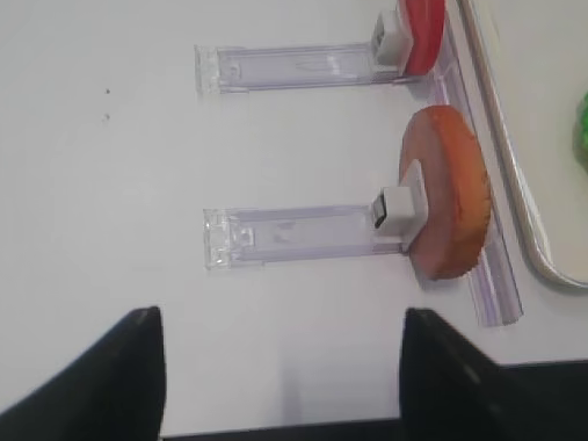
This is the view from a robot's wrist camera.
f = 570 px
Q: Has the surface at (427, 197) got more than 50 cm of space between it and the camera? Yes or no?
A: no
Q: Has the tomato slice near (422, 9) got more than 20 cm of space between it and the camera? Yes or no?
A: yes
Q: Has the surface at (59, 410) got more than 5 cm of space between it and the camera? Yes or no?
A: yes
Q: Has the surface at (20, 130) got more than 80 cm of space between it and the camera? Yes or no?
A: no
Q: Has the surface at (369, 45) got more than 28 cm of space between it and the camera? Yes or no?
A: yes
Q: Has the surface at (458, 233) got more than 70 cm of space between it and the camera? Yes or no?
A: no
